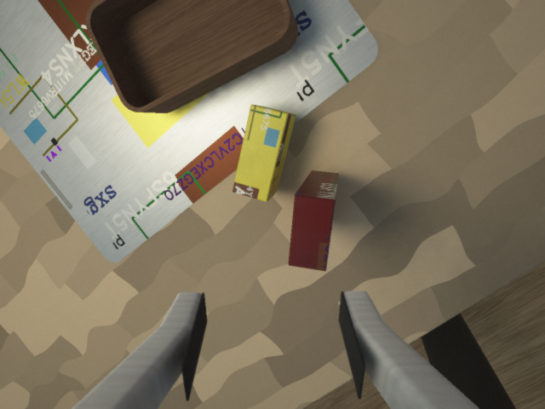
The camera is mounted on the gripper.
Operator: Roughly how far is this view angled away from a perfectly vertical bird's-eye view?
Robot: ~18 deg.
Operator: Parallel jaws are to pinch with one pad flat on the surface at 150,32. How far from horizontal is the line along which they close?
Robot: ~90 deg.
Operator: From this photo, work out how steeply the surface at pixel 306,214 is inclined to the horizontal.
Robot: ~0 deg.
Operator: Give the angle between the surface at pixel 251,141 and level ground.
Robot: ~0 deg.
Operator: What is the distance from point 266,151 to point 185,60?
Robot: ~10.2 centimetres.
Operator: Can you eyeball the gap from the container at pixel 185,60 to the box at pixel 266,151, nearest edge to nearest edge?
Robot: ~2.7 centimetres.
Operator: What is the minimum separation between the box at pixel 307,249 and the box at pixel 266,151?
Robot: ~2.2 centimetres.
